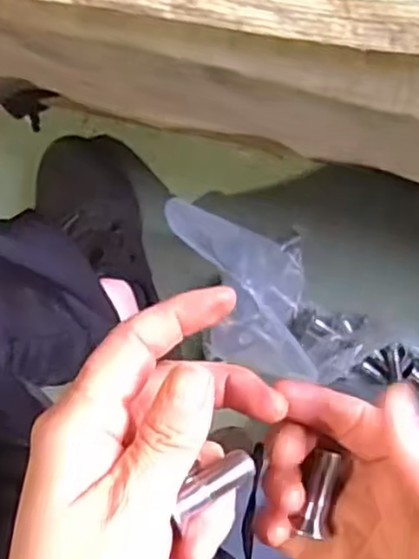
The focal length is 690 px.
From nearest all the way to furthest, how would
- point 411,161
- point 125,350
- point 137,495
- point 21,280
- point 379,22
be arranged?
point 137,495
point 125,350
point 379,22
point 21,280
point 411,161

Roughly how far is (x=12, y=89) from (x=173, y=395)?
474 mm

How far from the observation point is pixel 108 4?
0.364 metres

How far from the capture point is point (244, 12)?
0.353 metres

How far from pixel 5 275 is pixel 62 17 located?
14.4cm

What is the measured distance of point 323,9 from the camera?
35.0 centimetres

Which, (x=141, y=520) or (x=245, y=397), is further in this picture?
(x=245, y=397)

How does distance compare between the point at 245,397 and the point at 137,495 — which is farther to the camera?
the point at 245,397

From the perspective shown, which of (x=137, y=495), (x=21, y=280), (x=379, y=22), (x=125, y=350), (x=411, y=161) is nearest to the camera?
(x=137, y=495)

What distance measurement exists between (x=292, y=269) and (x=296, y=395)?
383mm

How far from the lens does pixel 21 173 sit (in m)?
0.699

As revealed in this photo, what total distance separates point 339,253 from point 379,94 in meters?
0.381

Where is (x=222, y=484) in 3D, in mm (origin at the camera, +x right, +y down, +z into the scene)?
(4, 71, 234)

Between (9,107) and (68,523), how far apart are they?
0.546 meters

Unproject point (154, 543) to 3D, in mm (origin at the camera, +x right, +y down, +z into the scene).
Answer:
(-18, 86, 220)

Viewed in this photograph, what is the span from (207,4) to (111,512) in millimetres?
256

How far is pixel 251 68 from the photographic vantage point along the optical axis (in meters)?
0.389

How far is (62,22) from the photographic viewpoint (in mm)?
388

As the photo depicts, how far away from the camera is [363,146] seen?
585 mm

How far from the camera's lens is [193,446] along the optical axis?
22.4cm

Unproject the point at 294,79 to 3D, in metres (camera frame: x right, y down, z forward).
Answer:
(0.047, -0.110, 0.388)

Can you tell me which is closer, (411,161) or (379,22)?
(379,22)

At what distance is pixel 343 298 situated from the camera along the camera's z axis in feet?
2.533
